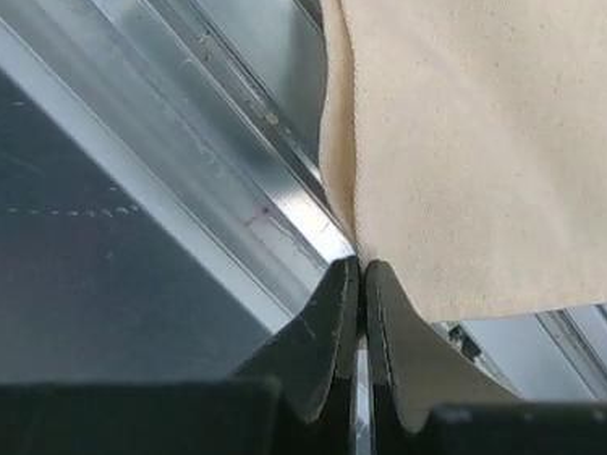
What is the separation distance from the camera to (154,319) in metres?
0.198

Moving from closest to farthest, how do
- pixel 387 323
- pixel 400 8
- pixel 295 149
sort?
pixel 387 323 → pixel 400 8 → pixel 295 149

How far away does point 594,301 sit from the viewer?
0.635 ft

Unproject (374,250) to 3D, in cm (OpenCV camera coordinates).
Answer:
(2.1, 0.6, 18.3)

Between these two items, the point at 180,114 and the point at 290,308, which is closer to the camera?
the point at 180,114

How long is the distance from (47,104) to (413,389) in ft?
0.427

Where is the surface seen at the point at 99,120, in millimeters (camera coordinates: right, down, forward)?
(-52, -28, 169)

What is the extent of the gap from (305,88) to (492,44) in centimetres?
5.0

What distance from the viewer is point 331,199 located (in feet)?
0.580

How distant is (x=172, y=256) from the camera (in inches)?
7.40

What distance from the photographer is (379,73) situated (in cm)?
16.1

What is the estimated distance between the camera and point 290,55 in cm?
16.3

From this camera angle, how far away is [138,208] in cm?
18.1

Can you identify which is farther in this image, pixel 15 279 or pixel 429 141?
pixel 15 279

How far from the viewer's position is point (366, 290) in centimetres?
12.7

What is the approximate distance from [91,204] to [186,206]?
26mm

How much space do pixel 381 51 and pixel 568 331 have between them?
11.6 cm

